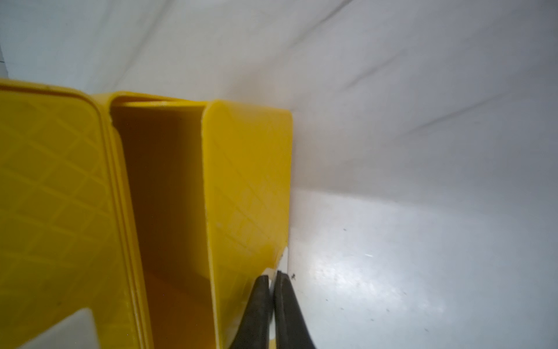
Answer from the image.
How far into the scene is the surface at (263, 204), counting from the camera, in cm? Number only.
9.5
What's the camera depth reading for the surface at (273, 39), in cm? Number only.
12.0
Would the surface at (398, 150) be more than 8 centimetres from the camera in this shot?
yes
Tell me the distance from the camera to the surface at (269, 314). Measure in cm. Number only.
7.6
